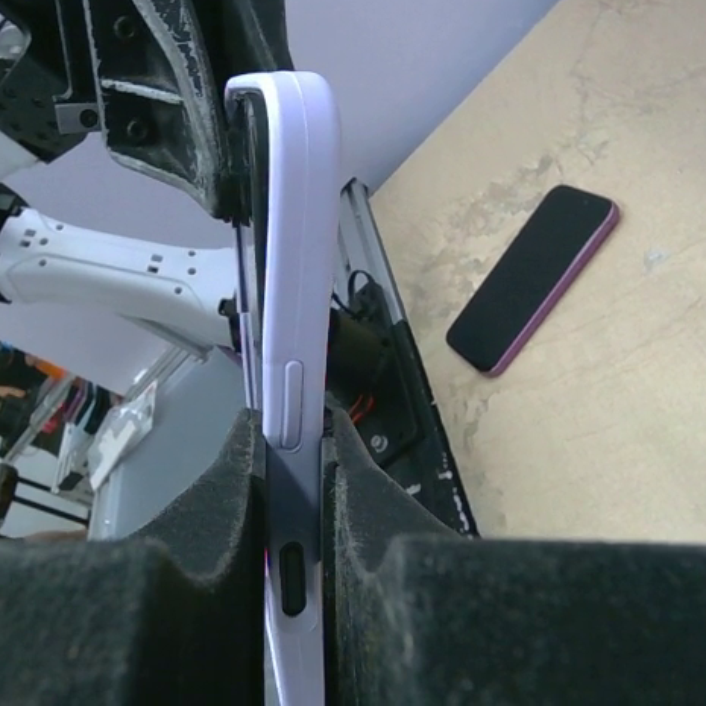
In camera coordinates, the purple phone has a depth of 0.462 metres.
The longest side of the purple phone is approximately 0.145 metres.
